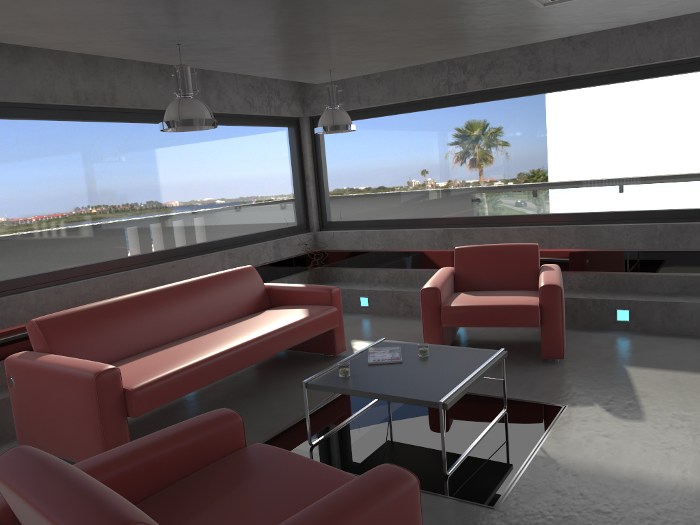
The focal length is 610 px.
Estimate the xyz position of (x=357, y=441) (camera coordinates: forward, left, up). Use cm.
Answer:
(385, -5, -114)

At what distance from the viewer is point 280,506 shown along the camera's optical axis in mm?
2201

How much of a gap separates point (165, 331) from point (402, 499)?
332cm

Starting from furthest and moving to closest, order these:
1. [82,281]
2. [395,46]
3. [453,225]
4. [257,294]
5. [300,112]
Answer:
1. [300,112]
2. [453,225]
3. [257,294]
4. [82,281]
5. [395,46]

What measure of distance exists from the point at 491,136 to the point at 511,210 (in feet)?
2.78

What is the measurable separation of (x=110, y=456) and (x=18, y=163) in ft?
11.3

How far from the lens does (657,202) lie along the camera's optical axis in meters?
5.93

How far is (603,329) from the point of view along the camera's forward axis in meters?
5.85

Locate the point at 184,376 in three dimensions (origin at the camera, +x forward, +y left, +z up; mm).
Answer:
(3983, 1085, -748)

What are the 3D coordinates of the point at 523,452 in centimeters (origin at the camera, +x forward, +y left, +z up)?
(353, -101, -111)

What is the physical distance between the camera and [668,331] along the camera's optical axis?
554cm

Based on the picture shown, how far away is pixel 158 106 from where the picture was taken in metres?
5.88

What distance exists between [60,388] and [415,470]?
220 cm

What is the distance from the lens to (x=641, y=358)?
4945 millimetres

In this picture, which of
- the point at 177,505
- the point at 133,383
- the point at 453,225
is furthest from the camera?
the point at 453,225

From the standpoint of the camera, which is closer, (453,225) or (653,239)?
(653,239)

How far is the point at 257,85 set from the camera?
23.1ft

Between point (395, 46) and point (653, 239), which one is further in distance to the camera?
point (653, 239)

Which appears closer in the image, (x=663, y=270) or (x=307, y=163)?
(x=663, y=270)

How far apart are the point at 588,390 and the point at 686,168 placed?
8.90ft

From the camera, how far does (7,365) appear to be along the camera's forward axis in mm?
4039

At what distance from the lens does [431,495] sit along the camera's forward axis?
314 centimetres

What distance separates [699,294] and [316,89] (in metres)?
4.86
